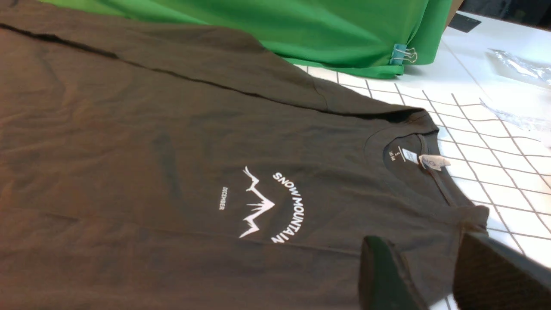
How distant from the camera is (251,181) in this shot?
37.6 cm

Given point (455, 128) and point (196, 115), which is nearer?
point (196, 115)

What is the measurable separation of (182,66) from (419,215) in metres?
0.37

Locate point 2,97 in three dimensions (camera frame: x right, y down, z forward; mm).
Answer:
(-296, -68, 412)

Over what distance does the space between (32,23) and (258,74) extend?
33.0 cm

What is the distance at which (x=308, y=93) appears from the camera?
557 millimetres

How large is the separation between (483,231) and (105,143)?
374 mm

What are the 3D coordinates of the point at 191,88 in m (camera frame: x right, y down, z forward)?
(-0.120, -0.096, 0.507)

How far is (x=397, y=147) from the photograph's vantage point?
1.574 feet

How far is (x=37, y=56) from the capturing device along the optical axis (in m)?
0.50

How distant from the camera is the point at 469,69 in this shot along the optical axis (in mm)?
796

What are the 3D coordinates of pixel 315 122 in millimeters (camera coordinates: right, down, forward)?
(40, -51, 495)

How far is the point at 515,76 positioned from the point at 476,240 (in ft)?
2.78

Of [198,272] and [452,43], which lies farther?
[452,43]

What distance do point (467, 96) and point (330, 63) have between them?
0.24 meters

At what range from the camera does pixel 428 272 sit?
1.064 ft

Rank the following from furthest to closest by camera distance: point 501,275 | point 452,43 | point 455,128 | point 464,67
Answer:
1. point 452,43
2. point 464,67
3. point 455,128
4. point 501,275

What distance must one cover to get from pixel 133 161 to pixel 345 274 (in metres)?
0.22

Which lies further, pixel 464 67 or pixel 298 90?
pixel 464 67

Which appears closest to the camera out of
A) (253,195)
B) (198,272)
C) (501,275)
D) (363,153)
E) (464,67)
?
(501,275)

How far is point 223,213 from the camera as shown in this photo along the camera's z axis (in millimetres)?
336

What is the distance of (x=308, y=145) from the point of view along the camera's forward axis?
44.8cm

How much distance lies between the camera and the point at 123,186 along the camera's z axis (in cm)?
34.0
